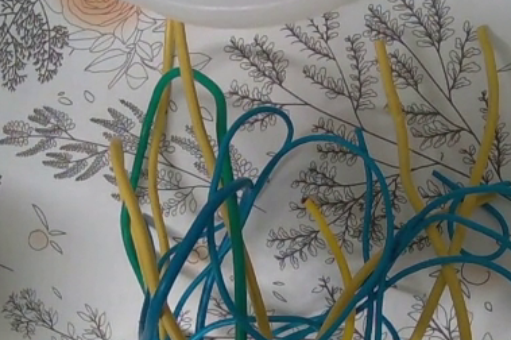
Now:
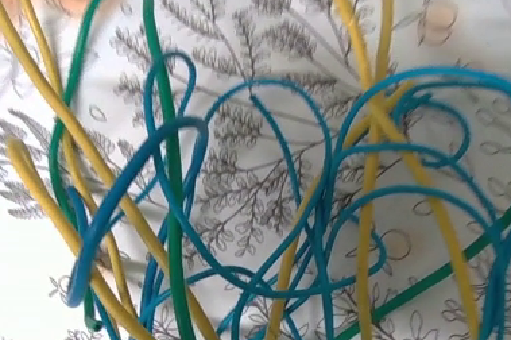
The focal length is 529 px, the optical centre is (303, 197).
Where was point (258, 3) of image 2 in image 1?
[371, 30]
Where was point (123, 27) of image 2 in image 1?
[238, 38]
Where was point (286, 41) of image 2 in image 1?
[394, 69]
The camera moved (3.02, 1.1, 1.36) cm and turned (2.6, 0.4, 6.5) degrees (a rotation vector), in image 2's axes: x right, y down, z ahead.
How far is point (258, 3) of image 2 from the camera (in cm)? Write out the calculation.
In image 1: (371, 30)
Lens distortion: small
With the camera's turn undone = (371, 30) rotated by (-2.6, -0.4, -6.5) degrees = (349, 50)
Parallax in x = 349 − 258 = 91 px
Pixels from centre = 349 − 303 = 46 px
Depth = (focal length × move right − pixels from centre × move ahead) ÷ parallax = (529 × 3.02 − 46 × 1.36) ÷ 91 = (1597.58 − 62.56) ÷ 91 = 1535.02 ÷ 91 = 16.9 cm
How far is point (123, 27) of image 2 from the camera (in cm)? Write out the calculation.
In image 1: (238, 38)
Lens distortion: small
With the camera's turn undone = (238, 38) rotated by (-2.6, -0.4, -6.5) degrees = (219, 72)
Parallax in x = 219 − 123 = 96 px
Pixels from centre = 219 − 303 = -84 px
Depth = (focal length × move right − pixels from centre × move ahead) ÷ parallax = (529 × 3.02 − (-84) × 1.36) ÷ 96 = (1597.58 − (-114.24)) ÷ 96 = 1711.82 ÷ 96 = 17.8 cm
